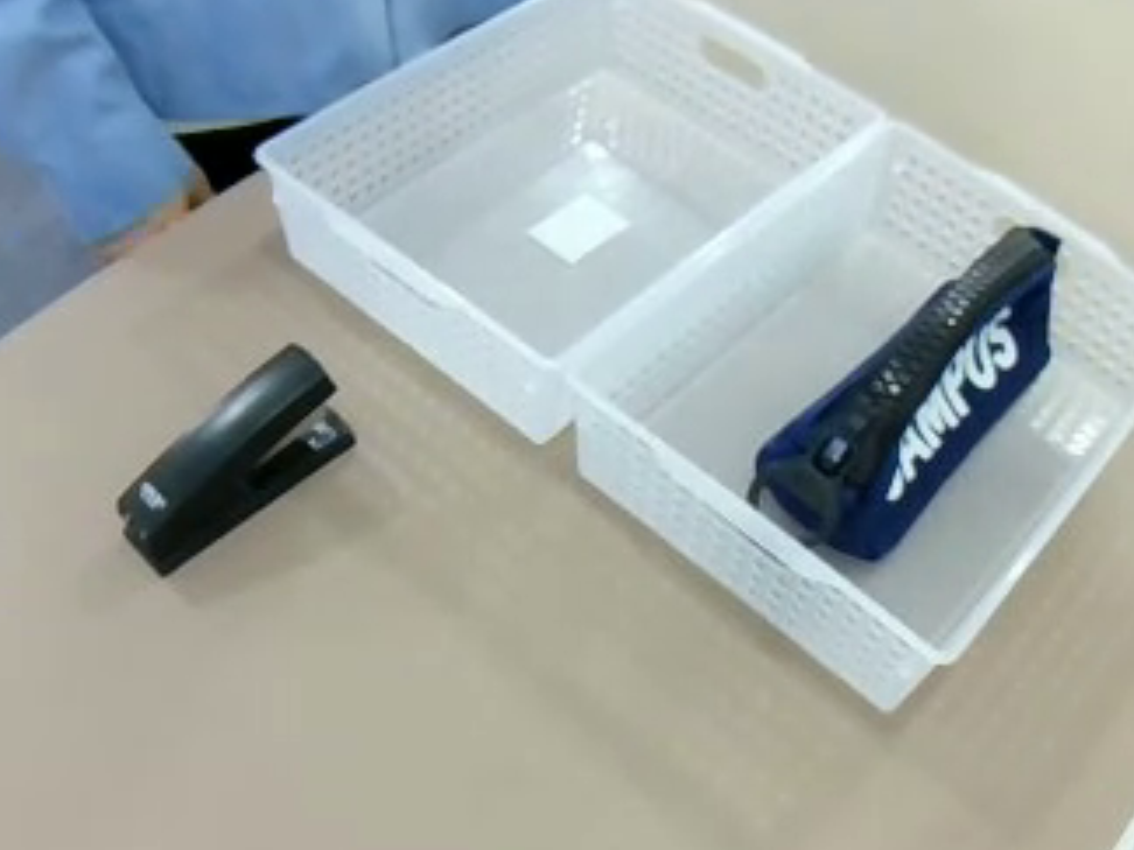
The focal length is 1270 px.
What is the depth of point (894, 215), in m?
0.71
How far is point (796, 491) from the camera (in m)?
0.55
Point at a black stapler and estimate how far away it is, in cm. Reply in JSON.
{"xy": [271, 428], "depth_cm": 56.5}
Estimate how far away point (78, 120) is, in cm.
66.0
